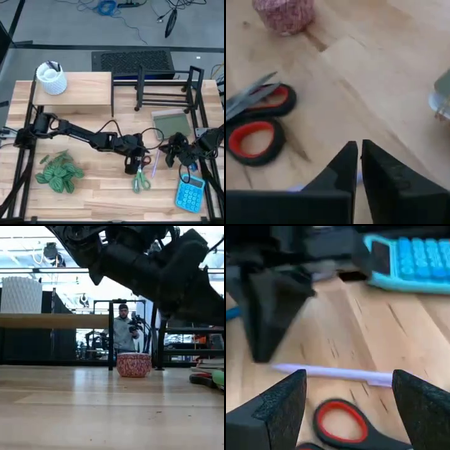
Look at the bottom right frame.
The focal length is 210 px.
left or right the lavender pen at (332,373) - Left
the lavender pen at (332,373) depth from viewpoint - 20.5 cm
